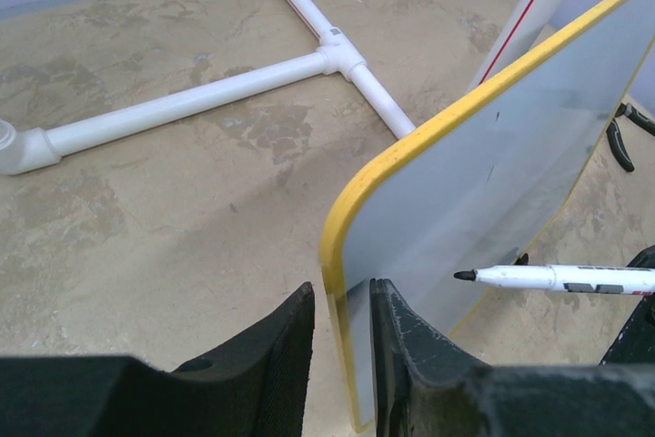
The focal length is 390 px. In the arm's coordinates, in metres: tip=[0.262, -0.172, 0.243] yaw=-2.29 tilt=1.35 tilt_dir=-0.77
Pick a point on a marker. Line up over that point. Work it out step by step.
Marker: at (637, 281)
Spot straight below the gripper: (348, 286)
Offset right in the image ≈ 0.103 m
Offset up in the image ≈ -0.001 m
Image right, in the arm's axes = (cos(yaw), sin(yaw)) = (cos(-2.29), sin(-2.29)) = (-0.659, -0.752)
Image up, in the arm's axes = (-sin(yaw), cos(yaw)) = (0.752, -0.659)
Move = offset right × image right + offset up × image up = 0.103 × (-0.659, -0.752) + (-0.001) × (0.752, -0.659) = (-0.069, -0.077) m
New position = tip + move = (0.262, -0.172) + (-0.069, -0.077) = (0.193, -0.249) m
Length of the move = √((-0.069)² + (-0.077)²) = 0.103 m
Lined up to begin with (within 0.02 m)? 0.103 ≥ 0.02, so no
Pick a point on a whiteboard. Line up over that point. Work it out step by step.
Whiteboard: at (447, 205)
Spot straight below the gripper: (348, 286)
Offset right in the image ≈ 0.042 m
Offset up in the image ≈ 0.039 m
Image right, in the arm's axes = (cos(yaw), sin(yaw)) = (cos(-2.29), sin(-2.29)) = (-0.659, -0.752)
Image up, in the arm's axes = (-sin(yaw), cos(yaw)) = (0.752, -0.659)
Move = offset right × image right + offset up × image up = 0.042 × (-0.659, -0.752) + 0.039 × (0.752, -0.659) = (0.002, -0.057) m
New position = tip + move = (0.262, -0.172) + (0.002, -0.057) = (0.264, -0.229) m
Length of the move = √(0.002² + (-0.057)²) = 0.057 m
Lined up to begin with (within 0.02 m)? 0.057 ≥ 0.02, so no
